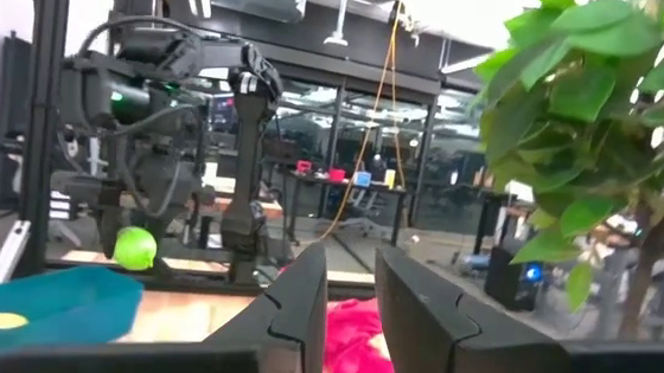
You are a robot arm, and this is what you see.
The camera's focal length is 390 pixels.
<question>I'm wondering how far the surface at (372, 111) is from the surface at (436, 135).</question>
<answer>Roughly 0.87 m in a straight line.</answer>
<question>I need to know which is nearer the camera, the surface at (451, 95) or the surface at (630, 2).</question>
<answer>The surface at (630, 2) is in front.</answer>
<question>Which is closer to where the photo was taken from, the surface at (33, 193) or the surface at (372, 111)?</question>
<answer>The surface at (33, 193) is the nearer one.</answer>
